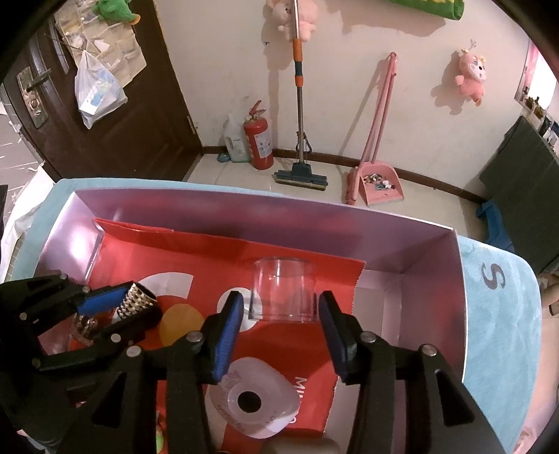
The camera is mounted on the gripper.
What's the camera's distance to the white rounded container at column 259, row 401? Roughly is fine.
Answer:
9 cm
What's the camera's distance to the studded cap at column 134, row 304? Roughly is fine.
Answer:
13 cm
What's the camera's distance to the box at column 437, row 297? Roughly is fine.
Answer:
9 cm
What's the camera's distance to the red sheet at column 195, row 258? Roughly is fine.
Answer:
16 cm
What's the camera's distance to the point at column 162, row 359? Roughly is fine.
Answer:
6 cm
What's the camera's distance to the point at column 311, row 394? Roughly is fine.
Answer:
11 cm
